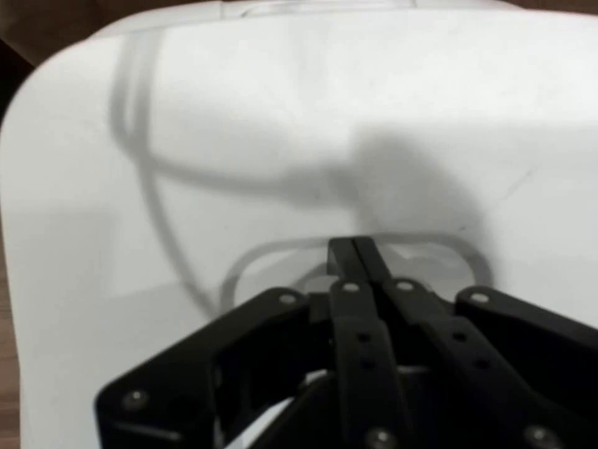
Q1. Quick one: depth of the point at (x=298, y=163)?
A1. Estimated at 0.184 metres.

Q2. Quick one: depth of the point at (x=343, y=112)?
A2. Estimated at 0.182 metres.

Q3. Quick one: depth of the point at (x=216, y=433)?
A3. Estimated at 0.088 metres.

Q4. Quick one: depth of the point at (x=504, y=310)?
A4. Estimated at 0.118 metres.

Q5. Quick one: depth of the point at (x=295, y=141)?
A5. Estimated at 0.183 metres.

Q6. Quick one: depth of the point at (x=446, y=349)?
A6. Estimated at 0.096 metres.

